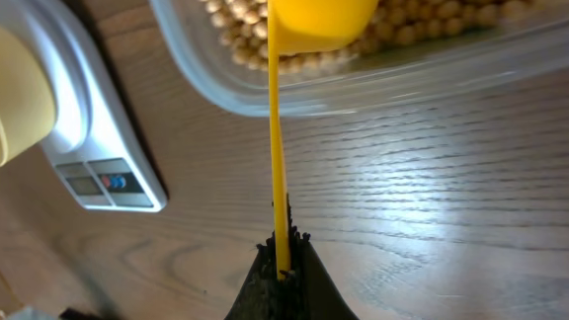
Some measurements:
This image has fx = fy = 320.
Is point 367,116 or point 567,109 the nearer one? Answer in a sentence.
Point 567,109 is nearer.
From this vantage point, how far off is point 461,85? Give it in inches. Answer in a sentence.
That's 3.5 inches.
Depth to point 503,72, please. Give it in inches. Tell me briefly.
Somewhere near 3.2 inches.
